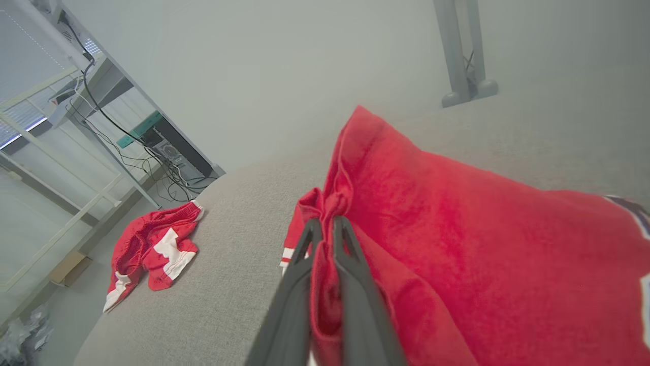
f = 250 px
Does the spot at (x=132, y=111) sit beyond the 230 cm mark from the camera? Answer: no
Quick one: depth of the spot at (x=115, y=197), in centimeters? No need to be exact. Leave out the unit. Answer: 195
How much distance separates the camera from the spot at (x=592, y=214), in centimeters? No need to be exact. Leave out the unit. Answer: 12
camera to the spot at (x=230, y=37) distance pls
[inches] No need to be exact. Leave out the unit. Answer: 25
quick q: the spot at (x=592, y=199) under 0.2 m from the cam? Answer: yes
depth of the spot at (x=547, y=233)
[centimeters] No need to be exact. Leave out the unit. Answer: 12
